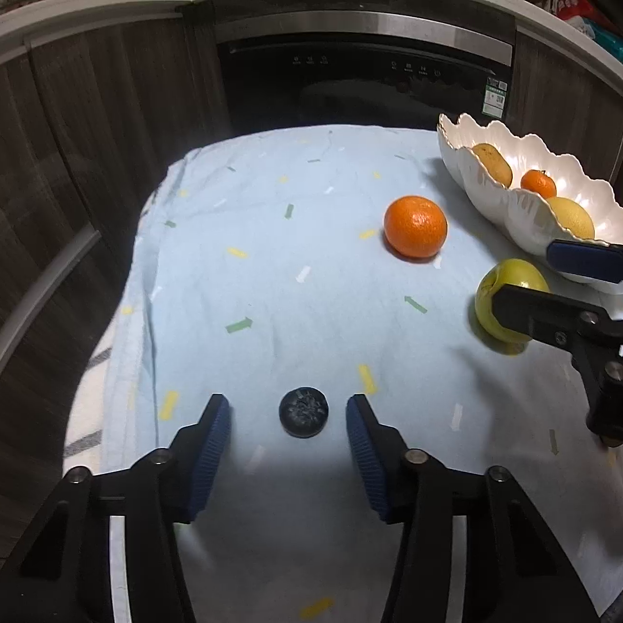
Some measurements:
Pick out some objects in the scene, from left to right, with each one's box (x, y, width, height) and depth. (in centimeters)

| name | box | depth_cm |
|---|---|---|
| blueberry | [279, 387, 49, 51] | 11.7 |
| orange fruit | [384, 196, 64, 62] | 16.5 |
| yellow fruit | [472, 143, 41, 45] | 20.9 |

